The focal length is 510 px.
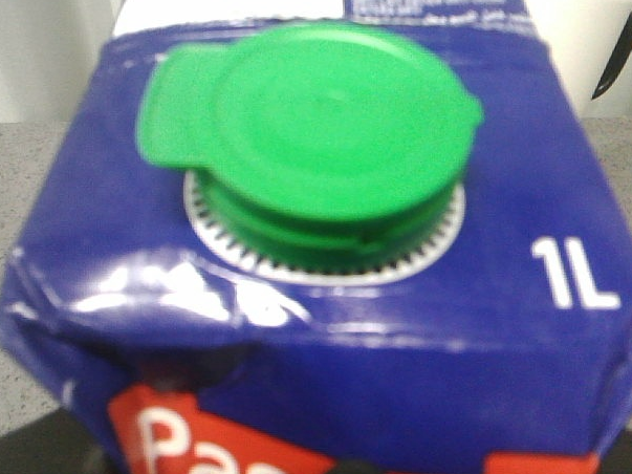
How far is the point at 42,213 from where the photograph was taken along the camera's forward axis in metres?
0.06

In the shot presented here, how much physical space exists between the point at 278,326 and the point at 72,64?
53.8 cm

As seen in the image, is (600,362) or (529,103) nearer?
(600,362)

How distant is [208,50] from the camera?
6.7 centimetres

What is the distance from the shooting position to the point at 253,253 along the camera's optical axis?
56 millimetres

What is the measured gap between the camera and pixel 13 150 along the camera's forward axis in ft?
1.51

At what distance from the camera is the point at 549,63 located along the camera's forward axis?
0.277 ft

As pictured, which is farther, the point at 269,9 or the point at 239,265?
the point at 269,9

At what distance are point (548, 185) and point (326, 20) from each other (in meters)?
0.05

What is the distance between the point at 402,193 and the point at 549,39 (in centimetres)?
26.8

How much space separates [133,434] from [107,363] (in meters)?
0.01

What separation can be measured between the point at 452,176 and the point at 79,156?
0.05 m

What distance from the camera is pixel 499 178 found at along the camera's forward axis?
2.52 inches

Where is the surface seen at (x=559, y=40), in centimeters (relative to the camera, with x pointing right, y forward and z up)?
(12.9, 27.2, 10.4)

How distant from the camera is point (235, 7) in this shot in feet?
0.29

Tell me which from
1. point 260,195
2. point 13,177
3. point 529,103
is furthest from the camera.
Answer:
point 13,177

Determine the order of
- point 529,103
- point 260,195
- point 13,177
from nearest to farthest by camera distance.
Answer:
point 260,195 → point 529,103 → point 13,177

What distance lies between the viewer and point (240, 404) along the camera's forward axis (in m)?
0.06

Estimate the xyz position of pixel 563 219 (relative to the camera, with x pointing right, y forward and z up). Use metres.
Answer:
(0.029, 0.061, 0.002)

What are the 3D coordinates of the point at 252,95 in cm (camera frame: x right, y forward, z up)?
(-0.8, 6.0, 1.7)

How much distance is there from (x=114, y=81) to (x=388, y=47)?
41mm

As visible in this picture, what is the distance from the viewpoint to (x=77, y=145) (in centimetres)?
6.7
